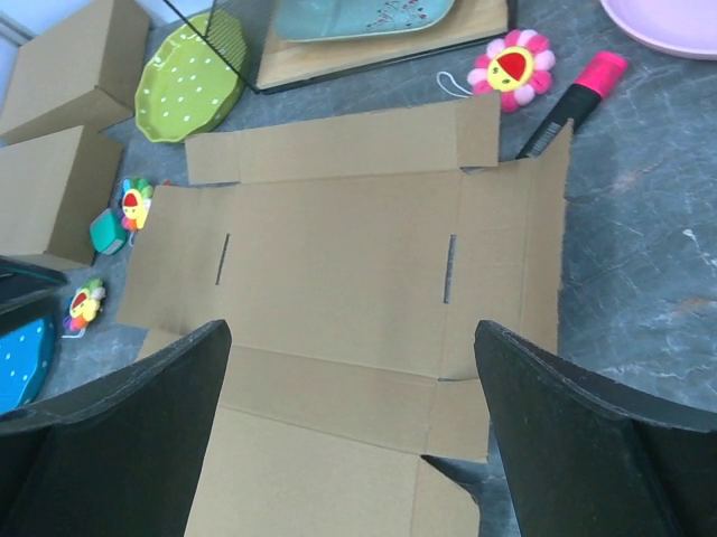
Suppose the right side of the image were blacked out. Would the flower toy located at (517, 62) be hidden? yes
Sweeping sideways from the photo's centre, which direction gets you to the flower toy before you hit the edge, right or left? right
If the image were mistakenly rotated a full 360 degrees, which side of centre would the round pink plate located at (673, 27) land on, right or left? right
